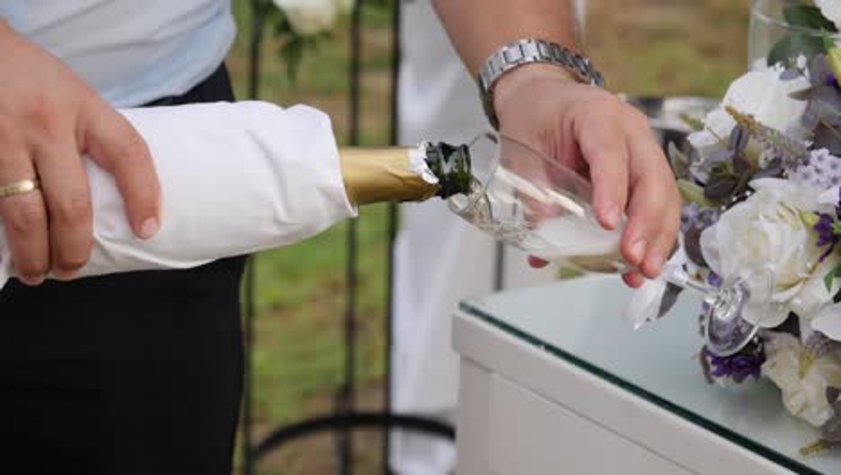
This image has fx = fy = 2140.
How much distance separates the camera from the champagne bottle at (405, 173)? Looks like 1.22 m.
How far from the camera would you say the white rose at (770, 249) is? I'd estimate 1.34 m.
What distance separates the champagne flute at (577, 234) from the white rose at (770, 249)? 0.14 m or so.
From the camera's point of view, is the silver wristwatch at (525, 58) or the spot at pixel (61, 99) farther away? The silver wristwatch at (525, 58) is the more distant one.
